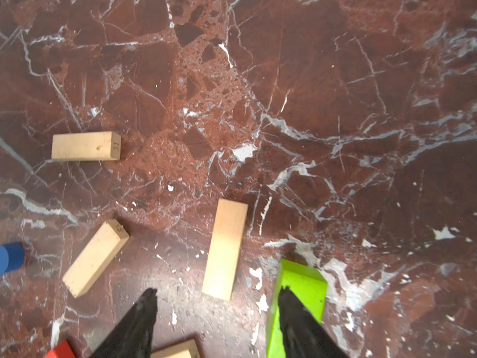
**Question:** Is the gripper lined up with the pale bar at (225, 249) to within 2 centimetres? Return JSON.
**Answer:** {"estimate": false}

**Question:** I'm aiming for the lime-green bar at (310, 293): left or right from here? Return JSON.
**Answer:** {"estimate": "right"}

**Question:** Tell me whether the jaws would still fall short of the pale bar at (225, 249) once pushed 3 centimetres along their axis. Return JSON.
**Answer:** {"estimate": true}

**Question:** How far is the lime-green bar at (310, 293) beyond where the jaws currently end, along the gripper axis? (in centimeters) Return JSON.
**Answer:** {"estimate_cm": 3.0}

